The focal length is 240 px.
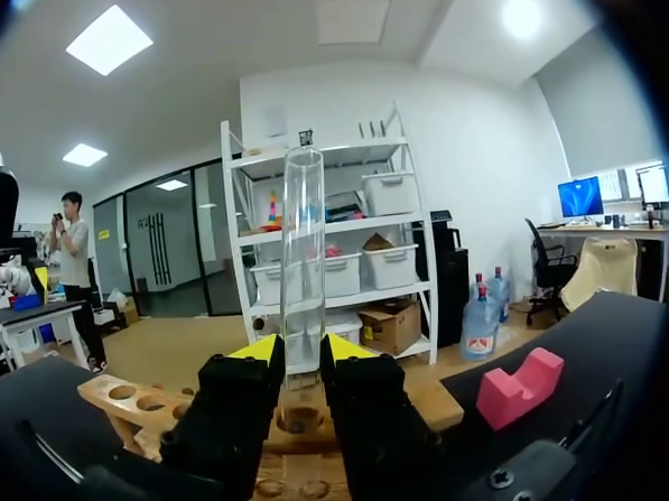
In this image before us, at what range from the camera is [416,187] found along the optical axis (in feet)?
4.299

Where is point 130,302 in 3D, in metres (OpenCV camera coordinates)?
(-3.460, 0.908, 2.872)

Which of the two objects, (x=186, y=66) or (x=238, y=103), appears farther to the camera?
(x=238, y=103)

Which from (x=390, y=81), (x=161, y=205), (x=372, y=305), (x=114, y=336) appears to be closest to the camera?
(x=372, y=305)

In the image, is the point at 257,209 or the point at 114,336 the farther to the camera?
the point at 114,336

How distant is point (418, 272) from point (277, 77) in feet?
6.656

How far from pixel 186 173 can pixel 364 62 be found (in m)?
2.920

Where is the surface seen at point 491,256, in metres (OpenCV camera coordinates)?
(1.454, 0.051, 1.838)

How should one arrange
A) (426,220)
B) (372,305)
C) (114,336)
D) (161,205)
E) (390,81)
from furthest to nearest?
(161,205) > (114,336) > (390,81) > (372,305) > (426,220)

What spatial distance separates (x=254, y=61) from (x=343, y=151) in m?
1.335

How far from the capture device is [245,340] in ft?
7.220

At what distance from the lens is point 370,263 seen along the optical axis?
1.334 metres

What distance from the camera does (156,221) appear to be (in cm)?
301.3

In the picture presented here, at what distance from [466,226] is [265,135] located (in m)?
1.876

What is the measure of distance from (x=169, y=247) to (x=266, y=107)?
2.672 m

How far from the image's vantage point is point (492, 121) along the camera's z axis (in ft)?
5.649

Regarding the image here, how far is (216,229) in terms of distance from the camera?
3022 millimetres

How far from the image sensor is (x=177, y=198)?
9.825 feet

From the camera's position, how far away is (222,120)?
2483mm

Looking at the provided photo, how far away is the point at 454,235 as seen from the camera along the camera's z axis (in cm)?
164.3

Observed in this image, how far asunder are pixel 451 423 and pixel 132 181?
478.1 centimetres

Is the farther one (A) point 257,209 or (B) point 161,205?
(B) point 161,205

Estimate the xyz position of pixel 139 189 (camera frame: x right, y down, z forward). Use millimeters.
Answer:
(-3355, -1076, 2989)
